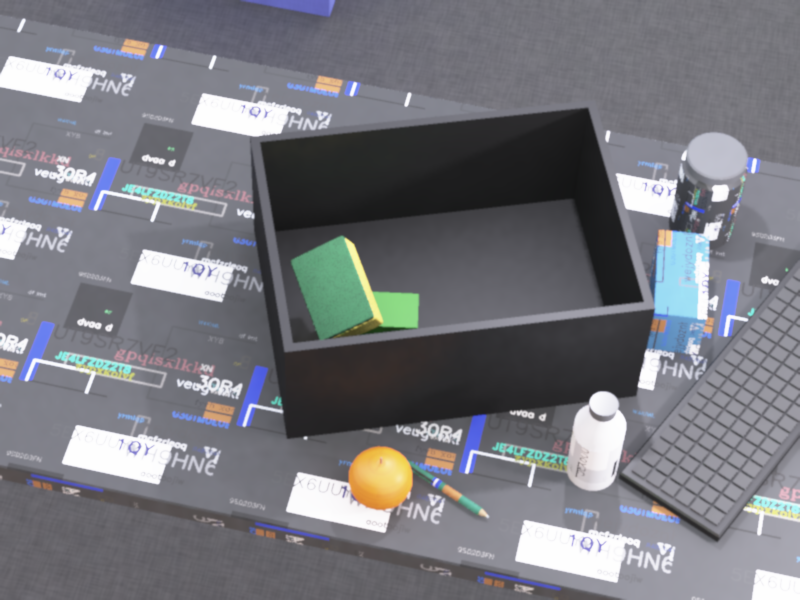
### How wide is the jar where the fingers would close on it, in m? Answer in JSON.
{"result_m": 0.07}

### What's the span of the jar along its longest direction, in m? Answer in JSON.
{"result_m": 0.12}

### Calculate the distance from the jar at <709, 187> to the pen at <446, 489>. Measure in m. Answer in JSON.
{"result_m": 0.47}

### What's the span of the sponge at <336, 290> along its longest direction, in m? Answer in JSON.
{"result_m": 0.11}

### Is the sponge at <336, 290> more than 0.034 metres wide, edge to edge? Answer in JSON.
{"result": true}

